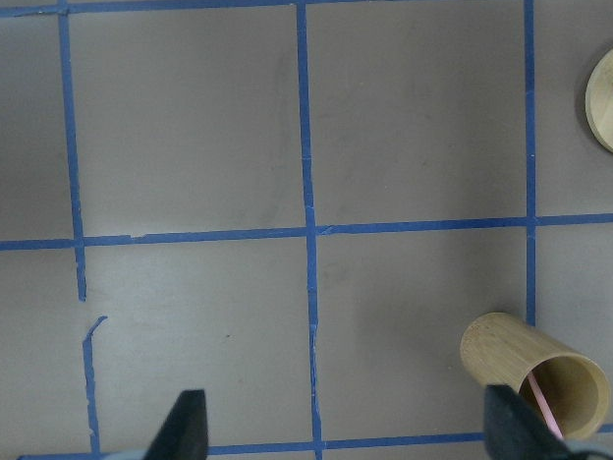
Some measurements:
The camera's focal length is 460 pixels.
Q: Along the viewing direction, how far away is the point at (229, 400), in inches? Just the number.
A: 19.6
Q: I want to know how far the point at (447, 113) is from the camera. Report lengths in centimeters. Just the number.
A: 47.7
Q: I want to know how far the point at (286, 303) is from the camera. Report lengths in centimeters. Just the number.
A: 49.1
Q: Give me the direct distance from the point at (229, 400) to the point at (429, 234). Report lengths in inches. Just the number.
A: 11.1
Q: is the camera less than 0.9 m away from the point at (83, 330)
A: yes
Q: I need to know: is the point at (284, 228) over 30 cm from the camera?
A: yes
